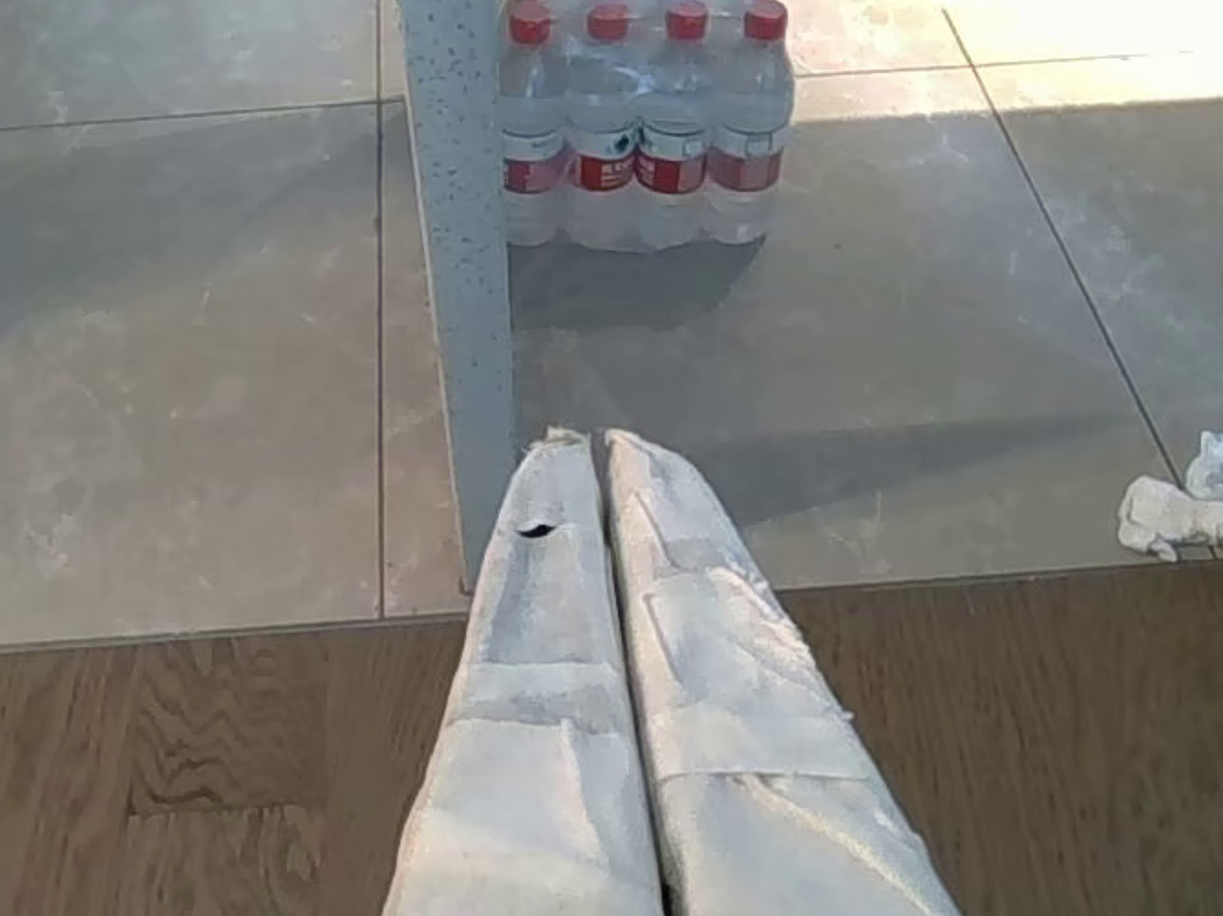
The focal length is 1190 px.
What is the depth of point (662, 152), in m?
1.01
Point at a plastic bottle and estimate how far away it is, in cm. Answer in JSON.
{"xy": [755, 70], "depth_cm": 95.3}
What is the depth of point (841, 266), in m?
1.07
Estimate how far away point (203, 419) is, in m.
0.99
